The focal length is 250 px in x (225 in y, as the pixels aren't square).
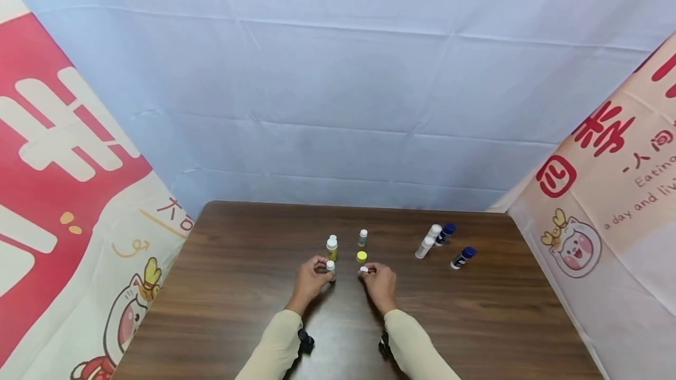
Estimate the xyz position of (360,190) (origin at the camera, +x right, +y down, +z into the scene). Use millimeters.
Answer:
(87, 2, 778)

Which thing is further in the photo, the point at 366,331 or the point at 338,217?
the point at 338,217

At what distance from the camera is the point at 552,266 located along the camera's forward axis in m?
0.643

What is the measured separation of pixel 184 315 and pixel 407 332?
1.667ft

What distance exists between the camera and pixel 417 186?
74.1 centimetres

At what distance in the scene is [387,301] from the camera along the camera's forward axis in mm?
522

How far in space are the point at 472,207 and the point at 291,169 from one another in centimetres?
59.8

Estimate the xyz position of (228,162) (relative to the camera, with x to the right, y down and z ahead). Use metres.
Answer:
(-0.292, -0.086, 0.715)

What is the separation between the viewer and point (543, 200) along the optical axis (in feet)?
2.187

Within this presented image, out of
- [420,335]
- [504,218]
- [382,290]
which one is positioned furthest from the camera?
[504,218]

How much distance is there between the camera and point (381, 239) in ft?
2.511

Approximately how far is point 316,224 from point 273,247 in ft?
0.563

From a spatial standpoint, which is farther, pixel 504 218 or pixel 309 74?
pixel 504 218

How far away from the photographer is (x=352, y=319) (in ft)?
1.941

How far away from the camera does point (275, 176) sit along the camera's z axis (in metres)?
0.757

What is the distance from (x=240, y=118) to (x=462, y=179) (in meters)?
0.600

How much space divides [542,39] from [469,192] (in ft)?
1.467

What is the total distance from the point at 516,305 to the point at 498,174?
36.5 centimetres

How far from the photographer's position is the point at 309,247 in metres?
0.773

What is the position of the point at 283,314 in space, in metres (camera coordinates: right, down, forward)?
(-0.095, 0.271, 0.494)

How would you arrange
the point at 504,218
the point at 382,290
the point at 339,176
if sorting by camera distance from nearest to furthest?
the point at 382,290 → the point at 339,176 → the point at 504,218

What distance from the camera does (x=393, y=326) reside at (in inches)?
18.82

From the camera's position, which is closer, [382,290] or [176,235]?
[382,290]
